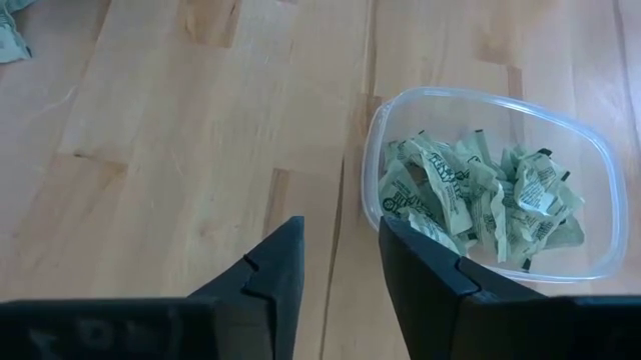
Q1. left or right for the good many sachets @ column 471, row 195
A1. right

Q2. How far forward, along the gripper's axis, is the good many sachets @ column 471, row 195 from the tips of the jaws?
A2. about 6.6 cm

